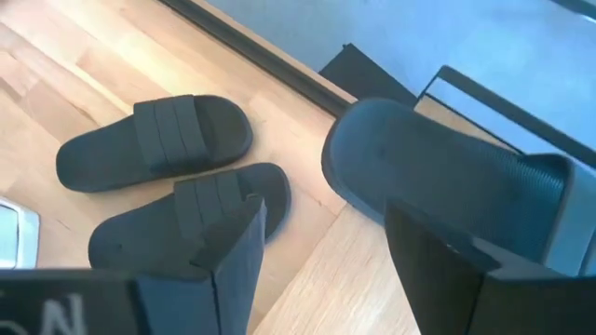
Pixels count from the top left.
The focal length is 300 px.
point (45, 311)–the sixth slide at (420, 167) distance:
7.5 inches
closest to lens, point (45, 311) or the sixth slide at (420, 167):
point (45, 311)
point (379, 183) depth value:
7.6 inches
farther target (point (472, 56), point (30, 91)):
point (472, 56)
